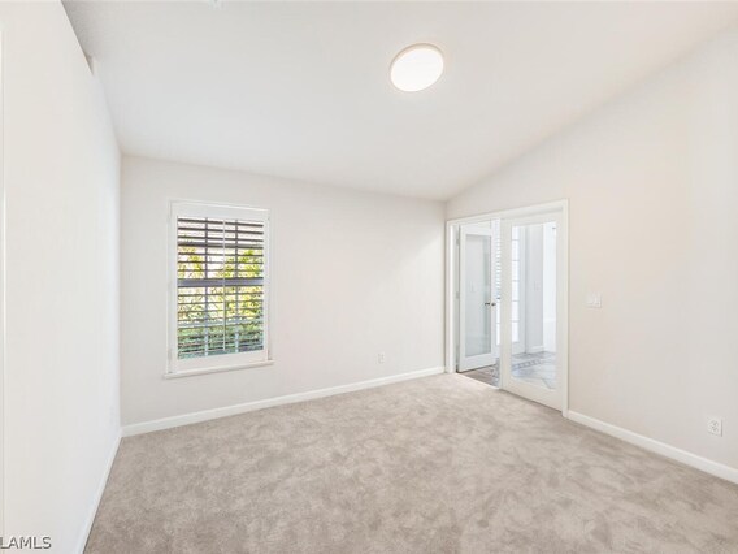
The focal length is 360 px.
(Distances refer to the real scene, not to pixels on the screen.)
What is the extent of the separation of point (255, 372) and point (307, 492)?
5.08 feet

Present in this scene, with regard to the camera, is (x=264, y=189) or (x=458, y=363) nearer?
(x=264, y=189)

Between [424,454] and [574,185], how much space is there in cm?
264

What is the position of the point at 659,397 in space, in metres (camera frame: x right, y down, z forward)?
(2.19, 0.91, 2.69)

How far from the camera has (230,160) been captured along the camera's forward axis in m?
3.22

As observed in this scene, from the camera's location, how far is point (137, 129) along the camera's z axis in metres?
2.66

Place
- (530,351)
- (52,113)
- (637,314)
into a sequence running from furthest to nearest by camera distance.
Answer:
1. (530,351)
2. (637,314)
3. (52,113)

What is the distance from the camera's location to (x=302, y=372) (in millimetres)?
3772

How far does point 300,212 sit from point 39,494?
290 centimetres

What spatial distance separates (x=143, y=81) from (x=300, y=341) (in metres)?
2.50

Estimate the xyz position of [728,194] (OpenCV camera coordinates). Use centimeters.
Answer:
(236, -54, 234)

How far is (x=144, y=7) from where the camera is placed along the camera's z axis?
175 centimetres

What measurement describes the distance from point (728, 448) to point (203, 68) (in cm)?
409

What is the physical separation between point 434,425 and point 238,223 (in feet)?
8.45

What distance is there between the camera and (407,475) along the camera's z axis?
237 centimetres

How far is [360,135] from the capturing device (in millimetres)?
3064

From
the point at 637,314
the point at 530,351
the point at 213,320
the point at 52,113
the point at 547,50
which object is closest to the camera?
the point at 52,113

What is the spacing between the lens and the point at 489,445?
9.11ft

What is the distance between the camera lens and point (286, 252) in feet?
12.0

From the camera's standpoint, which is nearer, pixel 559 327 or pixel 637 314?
pixel 637 314

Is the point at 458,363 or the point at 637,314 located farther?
the point at 458,363

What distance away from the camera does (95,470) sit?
6.76 ft

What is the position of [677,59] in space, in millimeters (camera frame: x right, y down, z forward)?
(2227, -1570, 2573)
